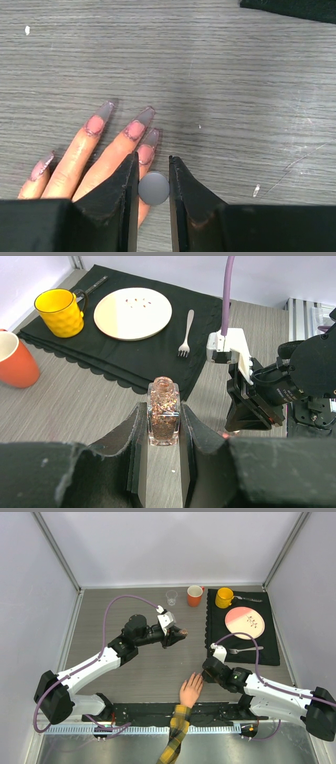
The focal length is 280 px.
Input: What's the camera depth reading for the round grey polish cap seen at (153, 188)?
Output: roughly 113 millimetres
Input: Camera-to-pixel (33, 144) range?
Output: roughly 199 millimetres
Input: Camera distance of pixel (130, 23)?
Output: roughly 171 millimetres
